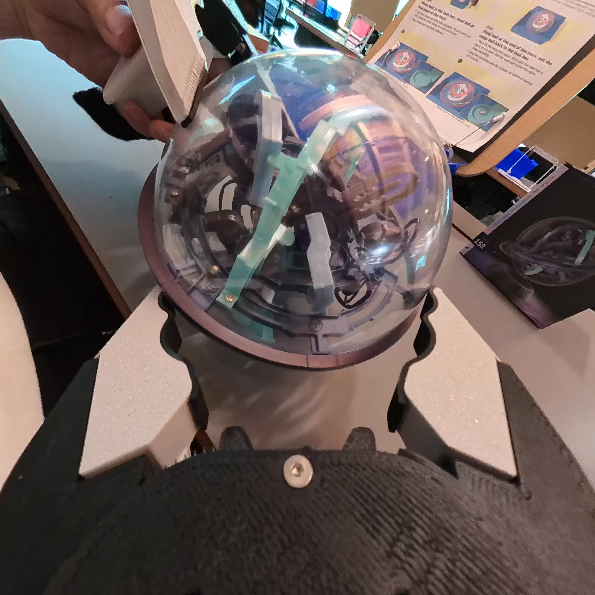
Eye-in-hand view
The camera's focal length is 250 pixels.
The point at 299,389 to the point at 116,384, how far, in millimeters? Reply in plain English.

Between the point at 299,389 and the point at 116,384, the distance is 124 mm.

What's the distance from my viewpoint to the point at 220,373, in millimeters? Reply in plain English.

From the lens, the point at 220,373 is about 161 mm away.

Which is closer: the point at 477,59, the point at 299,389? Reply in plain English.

In the depth comparison of the point at 477,59 and the point at 299,389, the closer one is the point at 299,389.

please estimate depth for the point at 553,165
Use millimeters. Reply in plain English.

The point at 553,165 lies at roughly 1285 mm from the camera.

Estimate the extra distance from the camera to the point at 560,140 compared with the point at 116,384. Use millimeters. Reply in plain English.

Along the depth axis, the point at 560,140 lies beyond the point at 116,384 by 1143 mm.

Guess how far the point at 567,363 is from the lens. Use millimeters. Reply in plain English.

Measured from the camera, the point at 567,363 is 359 mm away.

